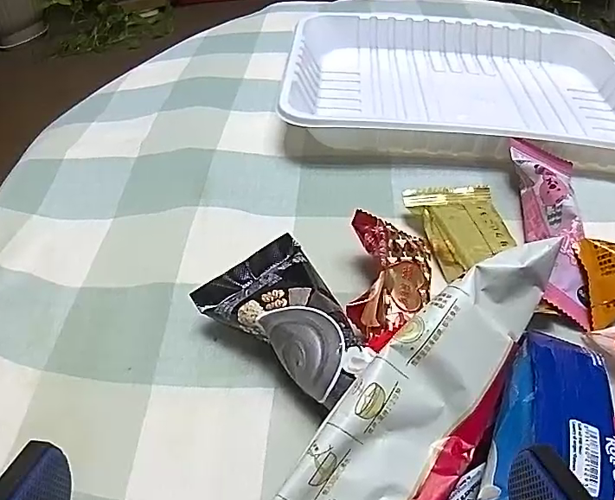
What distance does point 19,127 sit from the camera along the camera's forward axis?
1.362 metres

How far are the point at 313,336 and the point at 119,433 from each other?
0.087 metres

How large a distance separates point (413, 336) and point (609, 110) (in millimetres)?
333

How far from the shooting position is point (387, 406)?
0.482ft

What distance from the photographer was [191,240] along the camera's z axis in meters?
0.267

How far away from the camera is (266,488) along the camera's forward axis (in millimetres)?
176

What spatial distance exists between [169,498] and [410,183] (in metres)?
0.206

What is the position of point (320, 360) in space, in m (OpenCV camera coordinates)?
(0.005, 0.039, 0.184)

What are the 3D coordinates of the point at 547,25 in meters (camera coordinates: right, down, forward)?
(0.258, -0.246, 0.497)

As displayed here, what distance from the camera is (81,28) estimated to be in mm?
1751

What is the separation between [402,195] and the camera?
0.288 meters

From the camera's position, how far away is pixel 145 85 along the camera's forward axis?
1.313 ft

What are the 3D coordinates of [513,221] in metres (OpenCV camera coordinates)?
(0.111, -0.017, 0.273)

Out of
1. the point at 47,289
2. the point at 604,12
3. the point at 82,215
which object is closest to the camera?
the point at 47,289

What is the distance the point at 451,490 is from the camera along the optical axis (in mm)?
147

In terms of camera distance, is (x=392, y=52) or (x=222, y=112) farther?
(x=392, y=52)

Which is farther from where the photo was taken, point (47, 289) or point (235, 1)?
point (235, 1)

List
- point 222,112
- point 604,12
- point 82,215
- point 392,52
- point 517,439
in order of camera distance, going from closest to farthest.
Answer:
point 517,439, point 82,215, point 222,112, point 392,52, point 604,12

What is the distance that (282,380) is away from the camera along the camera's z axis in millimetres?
208

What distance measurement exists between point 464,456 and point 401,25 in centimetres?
37.4

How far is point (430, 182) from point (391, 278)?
0.302 ft

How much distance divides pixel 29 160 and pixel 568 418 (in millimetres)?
344

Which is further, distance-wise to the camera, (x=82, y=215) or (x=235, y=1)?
(x=235, y=1)
